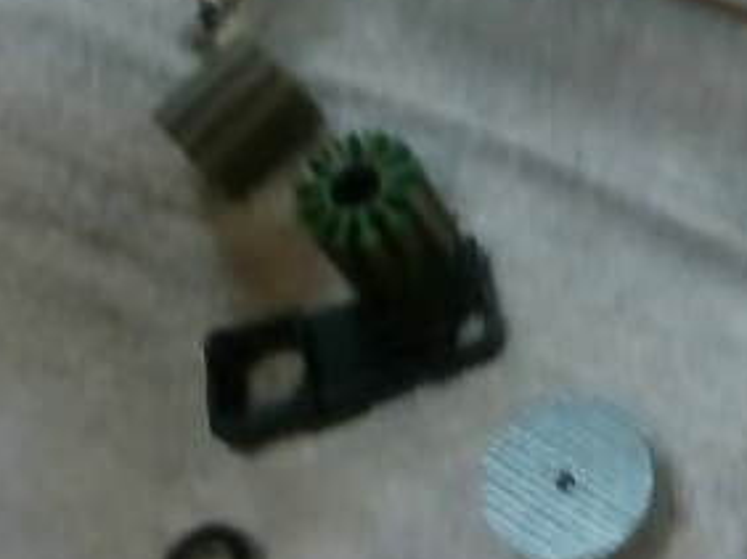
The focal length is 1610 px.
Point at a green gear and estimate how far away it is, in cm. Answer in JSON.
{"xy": [372, 213], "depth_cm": 47.4}
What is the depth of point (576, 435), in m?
0.44
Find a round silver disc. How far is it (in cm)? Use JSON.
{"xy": [568, 472], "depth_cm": 44.1}
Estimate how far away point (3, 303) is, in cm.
54.4
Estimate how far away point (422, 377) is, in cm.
48.4
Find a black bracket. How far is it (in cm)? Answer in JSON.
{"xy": [366, 353], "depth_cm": 48.7}
